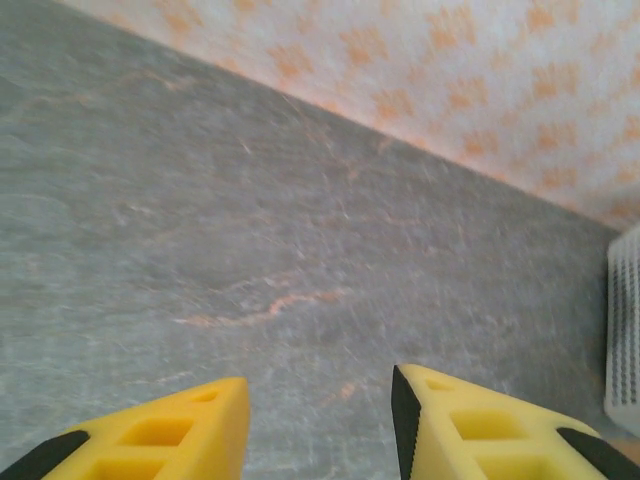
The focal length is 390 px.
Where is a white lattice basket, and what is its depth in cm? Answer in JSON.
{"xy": [625, 331], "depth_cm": 51.3}
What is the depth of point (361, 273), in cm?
45.8
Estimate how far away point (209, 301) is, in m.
0.39
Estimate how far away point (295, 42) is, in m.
0.46
